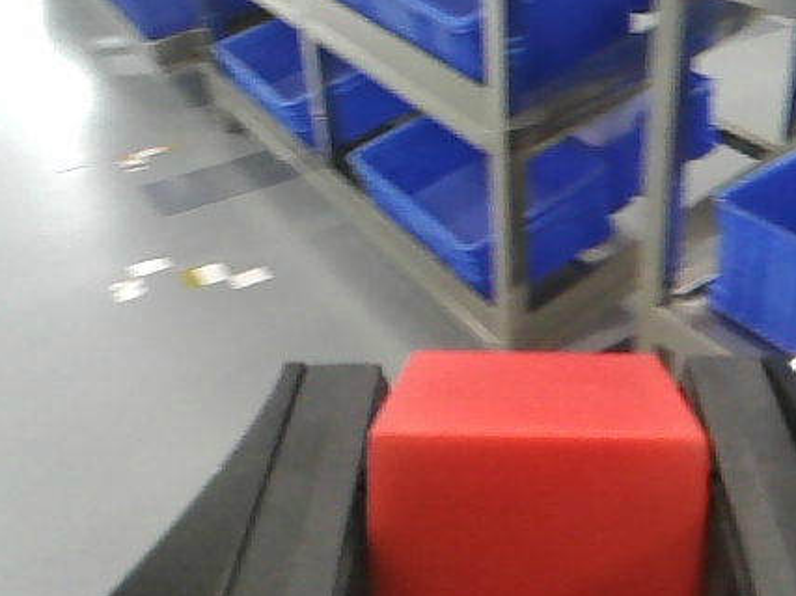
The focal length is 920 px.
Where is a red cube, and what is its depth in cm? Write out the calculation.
Location: (539, 477)
Endpoints: (370, 501), (707, 501)
Apparent span = 707 - 370 = 337 px
Actual span ~ 3.3 cm
Depth = focal length * actual span / apparent span = 920 * 3.3 / 337 = 9.0 cm
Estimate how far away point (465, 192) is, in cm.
186.4
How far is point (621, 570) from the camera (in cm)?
9.3
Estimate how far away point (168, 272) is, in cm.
203.0
